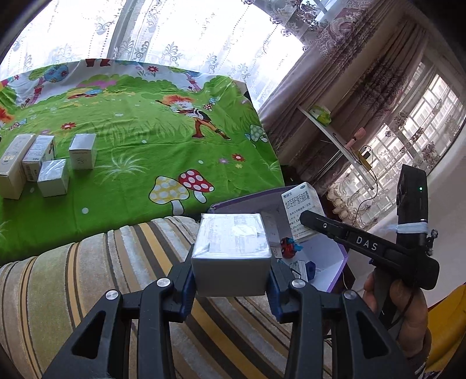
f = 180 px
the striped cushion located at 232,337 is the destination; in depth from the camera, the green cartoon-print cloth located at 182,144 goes closer
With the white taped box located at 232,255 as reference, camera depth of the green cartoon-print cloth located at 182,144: farther.
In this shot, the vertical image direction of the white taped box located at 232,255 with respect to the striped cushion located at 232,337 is up.
